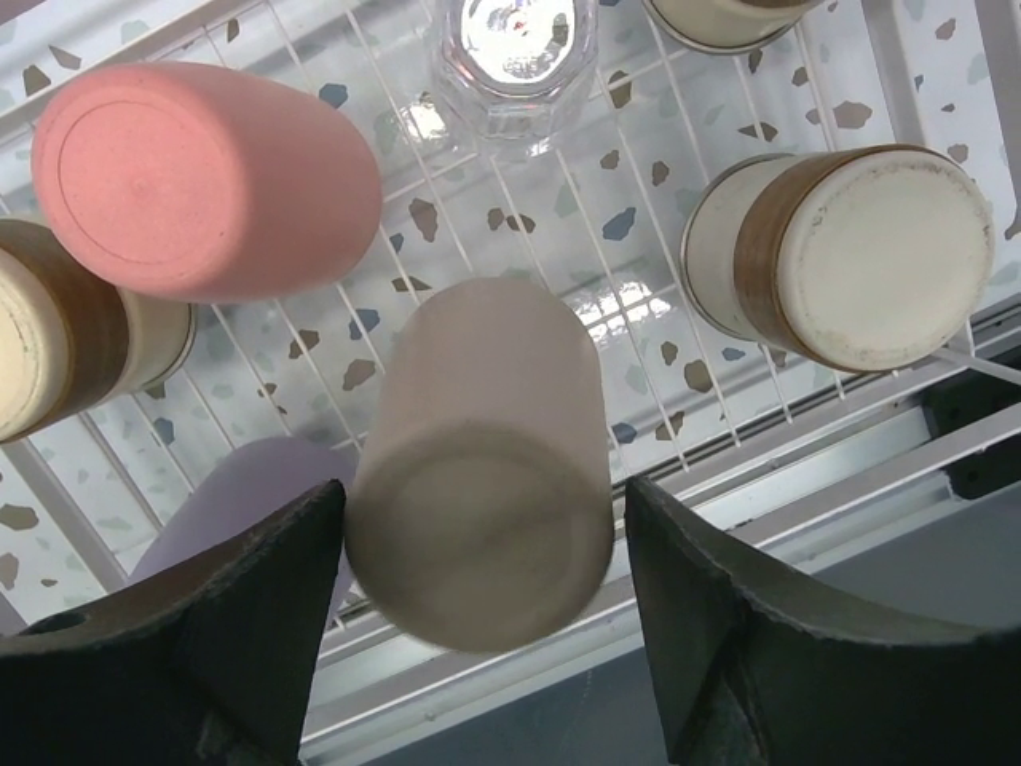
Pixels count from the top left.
Judging by the image, how wide do you think the beige cup near column 480, row 522 is, in meters?
Answer:
Approximately 0.056 metres.
Compute the depth of the tan-based cup near column 846, row 259 in camera coordinates. I need it in meters.
Answer:
Approximately 0.180 metres.
how far is the beige cup near column 480, row 522 from the tan-based cup near column 846, row 259 in real life
I need it in meters.
Answer:
Approximately 0.131 metres.
